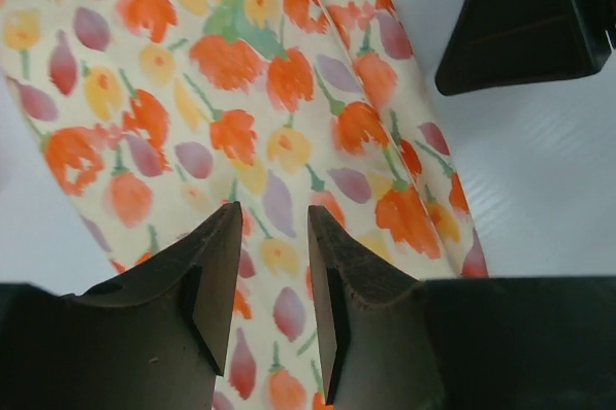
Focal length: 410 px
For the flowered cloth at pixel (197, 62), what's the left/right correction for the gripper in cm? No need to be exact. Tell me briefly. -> About 5 cm to the left.
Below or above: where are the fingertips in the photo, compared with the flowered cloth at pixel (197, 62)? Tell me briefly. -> In the photo, the fingertips are below the flowered cloth at pixel (197, 62).
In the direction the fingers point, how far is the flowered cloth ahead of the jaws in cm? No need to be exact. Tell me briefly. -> Approx. 13 cm.
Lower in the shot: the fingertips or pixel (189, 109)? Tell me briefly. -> The fingertips are lower in the shot.
